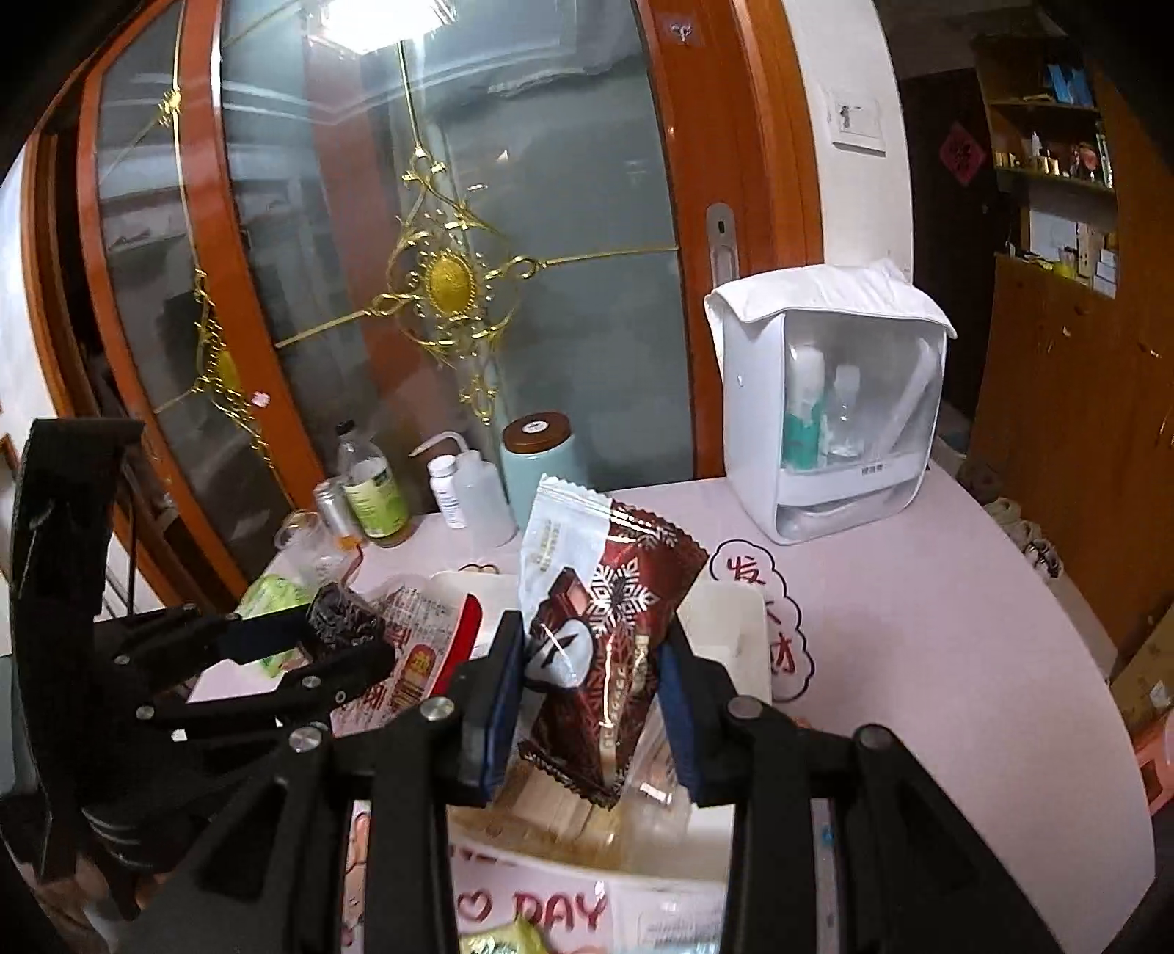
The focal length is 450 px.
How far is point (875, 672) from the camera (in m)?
0.34
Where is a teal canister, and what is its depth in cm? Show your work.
Position in the image: (536, 442)
Endpoints: (505, 479), (578, 455)
Span in the image = sqrt((578 - 505)**2 + (479 - 455)**2) = 77 px
True span ~ 9.4 cm
Depth = focal length * true span / span in the image = 450 * 9.4 / 77 = 54.9 cm
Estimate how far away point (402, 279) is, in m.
0.49
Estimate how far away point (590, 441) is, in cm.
64.4
